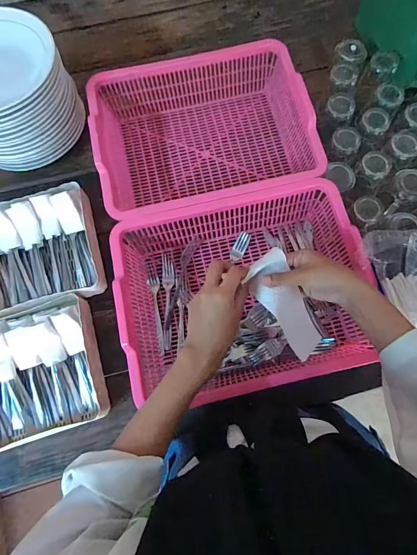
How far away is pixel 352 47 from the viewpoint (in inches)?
26.84

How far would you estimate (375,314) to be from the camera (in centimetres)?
40.6

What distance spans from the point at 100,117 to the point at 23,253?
0.290m

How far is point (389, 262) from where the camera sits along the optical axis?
1.620 ft

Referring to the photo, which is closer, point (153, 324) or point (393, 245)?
point (393, 245)

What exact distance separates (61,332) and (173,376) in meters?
0.277

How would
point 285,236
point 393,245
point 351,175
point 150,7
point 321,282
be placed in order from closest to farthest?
point 321,282 < point 393,245 < point 351,175 < point 285,236 < point 150,7

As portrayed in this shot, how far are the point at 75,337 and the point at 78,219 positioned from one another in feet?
0.695

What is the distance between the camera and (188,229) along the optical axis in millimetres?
645

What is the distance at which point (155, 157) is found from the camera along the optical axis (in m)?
0.715

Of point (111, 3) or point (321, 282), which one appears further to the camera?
point (111, 3)

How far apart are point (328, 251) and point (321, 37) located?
0.540 metres

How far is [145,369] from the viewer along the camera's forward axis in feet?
1.781

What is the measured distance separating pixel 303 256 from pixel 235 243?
21.1 cm

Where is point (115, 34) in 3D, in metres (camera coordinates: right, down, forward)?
(-0.220, -0.581, 0.818)

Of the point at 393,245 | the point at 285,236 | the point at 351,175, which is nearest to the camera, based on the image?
the point at 393,245

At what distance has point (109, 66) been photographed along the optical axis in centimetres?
80.4

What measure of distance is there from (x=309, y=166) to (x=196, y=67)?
0.323 metres

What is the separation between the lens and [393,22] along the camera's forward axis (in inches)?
25.29

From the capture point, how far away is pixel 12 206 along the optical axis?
2.067 ft

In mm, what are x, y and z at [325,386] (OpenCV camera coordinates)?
(235, 217, 681)

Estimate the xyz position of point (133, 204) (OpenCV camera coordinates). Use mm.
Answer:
(-144, -144, 681)

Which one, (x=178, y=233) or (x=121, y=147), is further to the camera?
(x=121, y=147)
